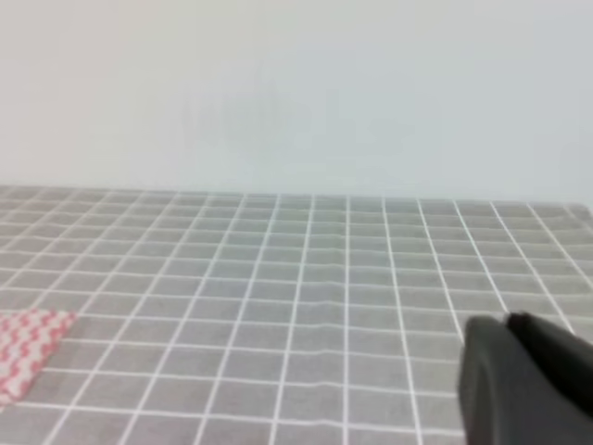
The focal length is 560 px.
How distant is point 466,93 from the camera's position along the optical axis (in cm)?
64.9

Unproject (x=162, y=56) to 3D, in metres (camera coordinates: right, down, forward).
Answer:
(-0.147, -0.217, 0.673)

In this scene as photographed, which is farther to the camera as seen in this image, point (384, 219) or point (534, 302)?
point (384, 219)

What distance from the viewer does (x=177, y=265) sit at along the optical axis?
0.563m

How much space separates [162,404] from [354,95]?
17.03 inches

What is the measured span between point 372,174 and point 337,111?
0.299ft

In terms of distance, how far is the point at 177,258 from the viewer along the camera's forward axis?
57.9cm

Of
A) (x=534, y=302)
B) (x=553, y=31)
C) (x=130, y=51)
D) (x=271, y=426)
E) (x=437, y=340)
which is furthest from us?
(x=130, y=51)

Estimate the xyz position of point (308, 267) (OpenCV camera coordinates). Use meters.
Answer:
(0.021, 0.028, 0.555)

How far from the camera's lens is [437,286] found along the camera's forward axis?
0.518m

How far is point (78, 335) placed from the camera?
17.92 inches

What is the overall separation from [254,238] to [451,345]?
0.259 m

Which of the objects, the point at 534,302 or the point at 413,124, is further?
the point at 413,124

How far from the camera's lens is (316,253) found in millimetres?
583

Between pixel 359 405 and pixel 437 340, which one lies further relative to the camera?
pixel 437 340

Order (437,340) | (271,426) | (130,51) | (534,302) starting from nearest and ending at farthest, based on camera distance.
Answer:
1. (271,426)
2. (437,340)
3. (534,302)
4. (130,51)

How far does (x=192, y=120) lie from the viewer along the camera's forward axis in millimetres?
703

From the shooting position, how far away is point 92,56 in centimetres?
68.2

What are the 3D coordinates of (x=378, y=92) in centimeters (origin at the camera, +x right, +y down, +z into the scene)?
(10.7, -17.1, 66.1)

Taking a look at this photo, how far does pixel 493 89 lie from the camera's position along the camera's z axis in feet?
2.111

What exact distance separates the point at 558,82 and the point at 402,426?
0.462 m

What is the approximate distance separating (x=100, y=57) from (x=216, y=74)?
0.141 metres

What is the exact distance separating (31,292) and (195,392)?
0.729 ft
